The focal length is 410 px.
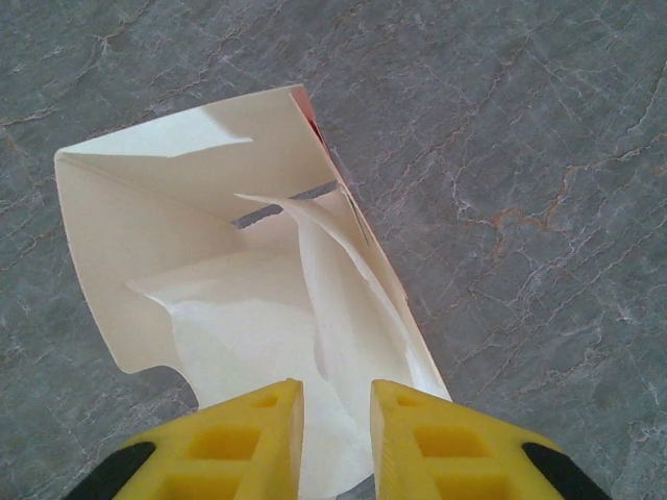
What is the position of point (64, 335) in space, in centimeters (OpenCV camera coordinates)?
(-13.5, 4.4, 19.9)

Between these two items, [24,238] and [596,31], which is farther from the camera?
[596,31]

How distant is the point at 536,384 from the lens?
0.206m

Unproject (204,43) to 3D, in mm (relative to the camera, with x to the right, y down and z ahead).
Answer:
(-73, -111, 221)

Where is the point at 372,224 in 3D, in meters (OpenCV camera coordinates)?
(0.018, -0.012, 0.212)

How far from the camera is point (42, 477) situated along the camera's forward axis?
191 mm

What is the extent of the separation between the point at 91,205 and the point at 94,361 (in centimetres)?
14.2

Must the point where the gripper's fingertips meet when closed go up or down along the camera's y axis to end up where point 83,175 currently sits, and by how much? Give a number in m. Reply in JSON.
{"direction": "up", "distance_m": 0.051}

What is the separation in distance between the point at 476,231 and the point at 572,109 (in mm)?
90

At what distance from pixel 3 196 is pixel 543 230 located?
0.921ft

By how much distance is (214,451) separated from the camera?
0.071m

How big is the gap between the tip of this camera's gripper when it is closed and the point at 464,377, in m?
0.132

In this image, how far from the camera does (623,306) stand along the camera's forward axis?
0.699 feet

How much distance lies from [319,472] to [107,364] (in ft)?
0.376

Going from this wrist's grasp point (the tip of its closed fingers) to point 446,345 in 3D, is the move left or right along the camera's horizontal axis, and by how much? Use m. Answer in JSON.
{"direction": "right", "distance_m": 0.055}

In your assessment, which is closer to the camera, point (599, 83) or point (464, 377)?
point (464, 377)

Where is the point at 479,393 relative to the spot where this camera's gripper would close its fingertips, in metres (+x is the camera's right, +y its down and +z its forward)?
(0.071, 0.039, 0.111)

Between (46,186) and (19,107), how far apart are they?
46mm

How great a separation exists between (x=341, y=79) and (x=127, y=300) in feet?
0.566

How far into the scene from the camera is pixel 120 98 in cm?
21.5

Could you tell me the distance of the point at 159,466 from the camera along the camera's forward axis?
0.190 ft

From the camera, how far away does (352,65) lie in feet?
0.731

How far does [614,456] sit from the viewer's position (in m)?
0.203

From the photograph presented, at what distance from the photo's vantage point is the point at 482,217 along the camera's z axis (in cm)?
21.5

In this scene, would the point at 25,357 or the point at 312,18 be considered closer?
the point at 25,357
